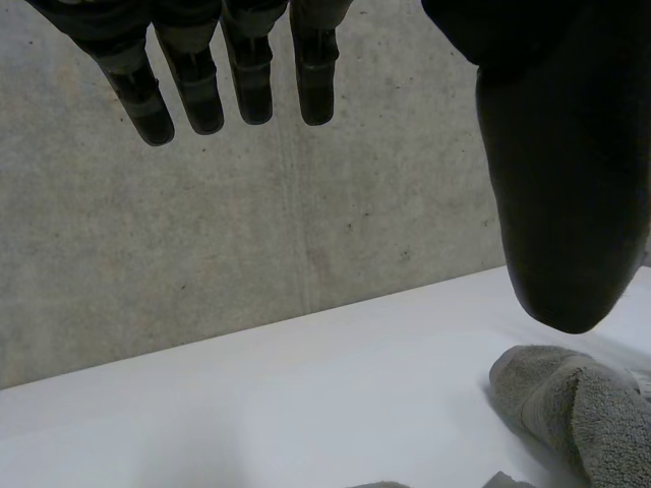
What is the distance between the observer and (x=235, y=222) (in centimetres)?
67.5

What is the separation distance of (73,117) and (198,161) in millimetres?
180

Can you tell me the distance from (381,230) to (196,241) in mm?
341

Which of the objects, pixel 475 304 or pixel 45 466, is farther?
pixel 475 304

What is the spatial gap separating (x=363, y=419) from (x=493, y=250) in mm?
564

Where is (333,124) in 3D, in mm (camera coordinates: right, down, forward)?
(12, -215, 697)

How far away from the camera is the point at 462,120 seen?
30.84 inches

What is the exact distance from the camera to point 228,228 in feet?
2.21

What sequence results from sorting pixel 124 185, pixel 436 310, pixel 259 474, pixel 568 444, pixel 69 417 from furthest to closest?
1. pixel 436 310
2. pixel 124 185
3. pixel 69 417
4. pixel 259 474
5. pixel 568 444

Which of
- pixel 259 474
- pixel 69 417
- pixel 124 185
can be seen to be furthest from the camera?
pixel 124 185

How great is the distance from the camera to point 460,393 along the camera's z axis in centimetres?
48.3

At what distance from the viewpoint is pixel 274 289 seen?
72.1cm

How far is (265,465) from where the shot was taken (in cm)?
40.2

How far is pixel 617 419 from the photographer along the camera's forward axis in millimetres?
296

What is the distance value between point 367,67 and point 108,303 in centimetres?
58.8

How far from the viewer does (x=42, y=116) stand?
1.821 ft

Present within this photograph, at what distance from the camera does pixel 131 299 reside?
2.112ft

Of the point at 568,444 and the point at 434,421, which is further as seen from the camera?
the point at 434,421

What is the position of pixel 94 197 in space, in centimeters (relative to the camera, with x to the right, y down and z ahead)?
(-35.0, -7.5, 59.7)

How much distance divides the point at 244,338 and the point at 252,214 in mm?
212

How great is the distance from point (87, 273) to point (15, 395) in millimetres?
200

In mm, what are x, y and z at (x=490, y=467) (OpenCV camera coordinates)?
(155, 208, 374)

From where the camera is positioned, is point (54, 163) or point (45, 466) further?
point (54, 163)
